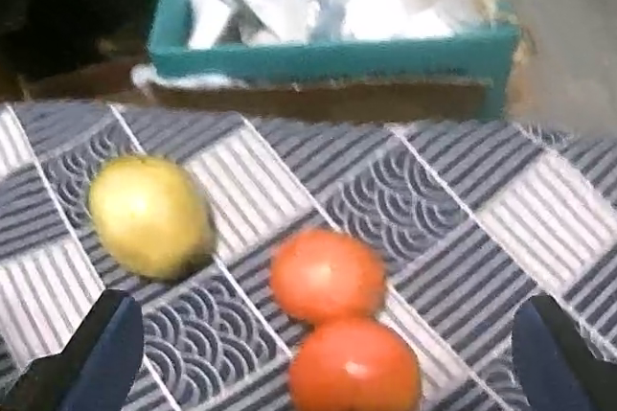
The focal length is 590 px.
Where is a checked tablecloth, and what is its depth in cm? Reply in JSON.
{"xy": [541, 220], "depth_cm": 36.5}
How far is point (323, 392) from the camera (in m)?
0.26
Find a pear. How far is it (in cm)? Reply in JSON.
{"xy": [148, 216], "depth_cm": 32.6}
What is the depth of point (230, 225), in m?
0.38
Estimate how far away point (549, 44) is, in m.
1.10
